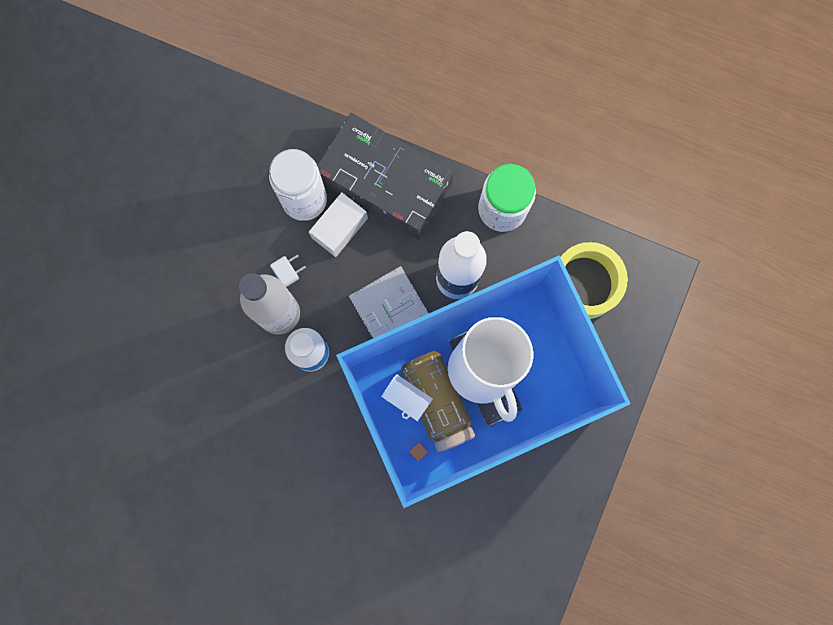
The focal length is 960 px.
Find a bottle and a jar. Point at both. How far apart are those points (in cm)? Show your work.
Bottle: at (268, 303), depth: about 117.0 cm
Jar: at (444, 404), depth: about 126.6 cm
Difference in the image plane: about 25.4 cm
Depth difference = 126.6 - 117.0 = 9.6 cm
Total distance = sqrt(difference in the image plane^2 + depth difference^2) = sqrt(25.4^2 + 9.6^2) = 27.2 cm
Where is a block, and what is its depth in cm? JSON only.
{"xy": [418, 452], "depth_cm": 129.8}
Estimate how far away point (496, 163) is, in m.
2.171
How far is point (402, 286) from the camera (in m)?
1.324
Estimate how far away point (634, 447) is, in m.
2.087
